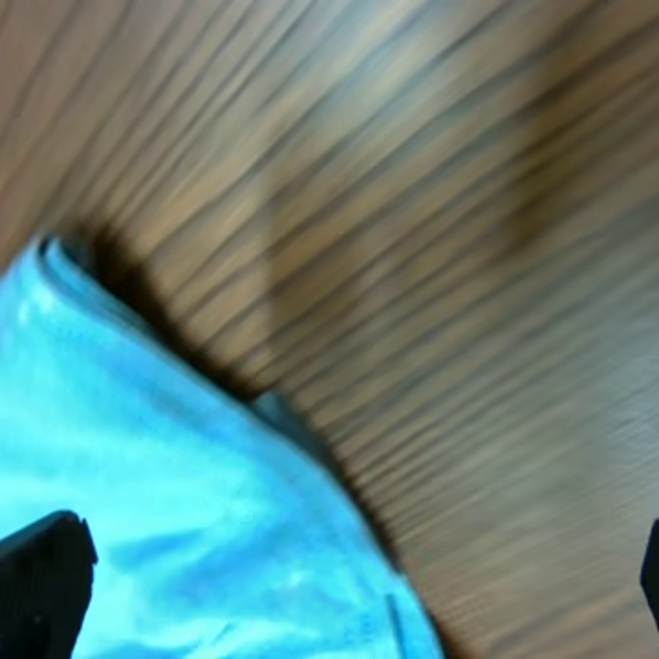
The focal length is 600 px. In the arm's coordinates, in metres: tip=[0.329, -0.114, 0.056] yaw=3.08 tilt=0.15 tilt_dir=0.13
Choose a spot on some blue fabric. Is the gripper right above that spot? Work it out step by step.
Blue fabric: pixel (21, 412)
Spot straight below the gripper: (406, 352)
Offset right in the image: about -0.112 m
Offset up in the image: about -0.026 m
Image right, in the arm's axes = (cos(yaw), sin(yaw)) = (cos(3.08), sin(3.08)) = (-0.998, 0.062)
Image up, in the arm's axes = (-sin(yaw), cos(yaw)) = (-0.062, -0.998)
Move = offset right * image right + offset up * image up = -0.112 * (-0.998, 0.062) + (-0.026) * (-0.062, -0.998) = (0.113, 0.019) m
New position = tip + move = (0.329, -0.114) + (0.113, 0.019) = (0.442, -0.095) m
Distance to move = sqrt(0.113^2 + 0.019^2) = 0.115 m
Lined up (within 0.02 m)? 0.115 >= 0.02, so no
